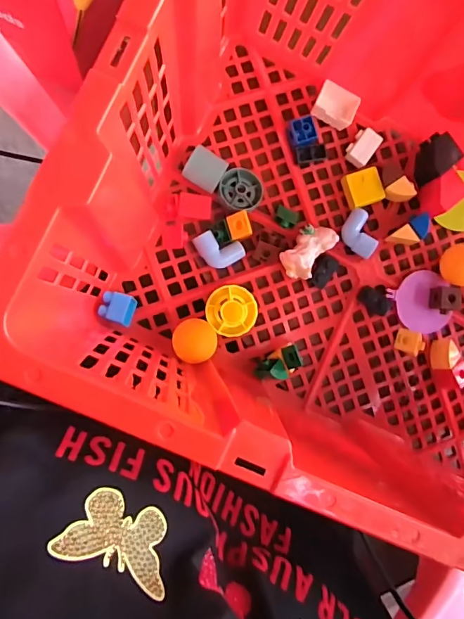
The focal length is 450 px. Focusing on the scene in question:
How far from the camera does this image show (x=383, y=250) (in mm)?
418

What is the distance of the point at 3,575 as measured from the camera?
0.17 m

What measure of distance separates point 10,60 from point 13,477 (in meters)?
0.34

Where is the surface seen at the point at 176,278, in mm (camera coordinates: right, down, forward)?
(-49, -27, 391)

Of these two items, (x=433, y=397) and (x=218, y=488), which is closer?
(x=218, y=488)

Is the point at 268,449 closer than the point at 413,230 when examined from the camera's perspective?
Yes

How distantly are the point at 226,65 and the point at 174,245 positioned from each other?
168mm

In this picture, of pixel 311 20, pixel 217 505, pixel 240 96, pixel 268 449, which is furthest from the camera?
pixel 240 96

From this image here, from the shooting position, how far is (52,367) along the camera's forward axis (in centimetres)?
22.8

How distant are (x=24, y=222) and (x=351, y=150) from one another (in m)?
0.30

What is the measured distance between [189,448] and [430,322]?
29.2 centimetres

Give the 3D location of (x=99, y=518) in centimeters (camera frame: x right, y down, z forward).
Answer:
(-6.6, 10.4, 22.1)

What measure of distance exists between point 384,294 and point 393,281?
0.049 ft

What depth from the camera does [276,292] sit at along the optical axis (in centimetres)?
40.0

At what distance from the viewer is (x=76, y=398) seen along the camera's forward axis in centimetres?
22.6

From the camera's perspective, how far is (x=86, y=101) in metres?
0.23

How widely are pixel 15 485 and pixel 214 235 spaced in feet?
0.81

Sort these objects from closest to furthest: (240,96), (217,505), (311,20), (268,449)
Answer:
(268,449), (217,505), (311,20), (240,96)

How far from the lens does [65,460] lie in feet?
0.78

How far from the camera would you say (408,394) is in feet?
1.36

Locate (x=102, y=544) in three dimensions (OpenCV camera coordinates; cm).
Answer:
(-6.2, 11.2, 21.2)

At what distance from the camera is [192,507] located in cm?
25.3

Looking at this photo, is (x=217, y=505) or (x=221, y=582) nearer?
(x=221, y=582)
